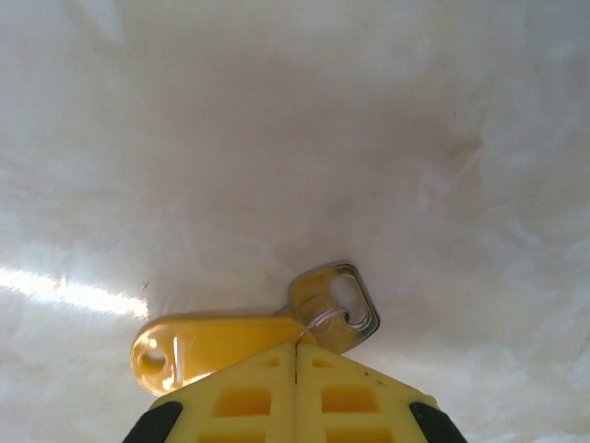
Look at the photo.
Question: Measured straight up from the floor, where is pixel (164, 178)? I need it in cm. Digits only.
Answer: 0.0

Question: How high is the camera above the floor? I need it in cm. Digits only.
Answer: 8.5

